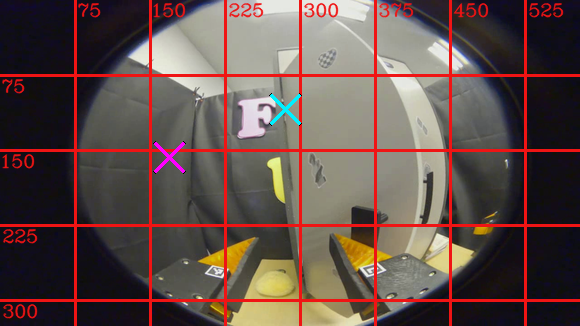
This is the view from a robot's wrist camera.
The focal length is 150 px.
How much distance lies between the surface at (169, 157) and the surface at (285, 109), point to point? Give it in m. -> roughly 0.724 metres
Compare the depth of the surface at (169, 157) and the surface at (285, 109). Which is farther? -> the surface at (169, 157)
